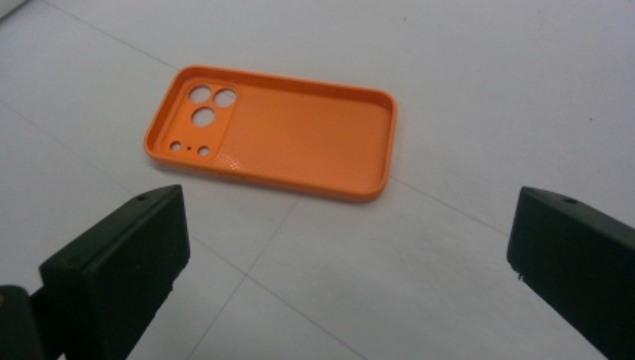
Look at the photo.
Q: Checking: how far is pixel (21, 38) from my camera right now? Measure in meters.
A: 0.278
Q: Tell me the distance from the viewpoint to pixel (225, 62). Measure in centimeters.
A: 24.6
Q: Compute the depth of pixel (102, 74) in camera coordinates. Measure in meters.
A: 0.253
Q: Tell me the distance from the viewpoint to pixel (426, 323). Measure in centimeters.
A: 16.2
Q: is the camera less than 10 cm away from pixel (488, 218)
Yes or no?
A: No.
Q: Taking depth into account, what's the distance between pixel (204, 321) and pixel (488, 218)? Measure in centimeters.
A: 16.4
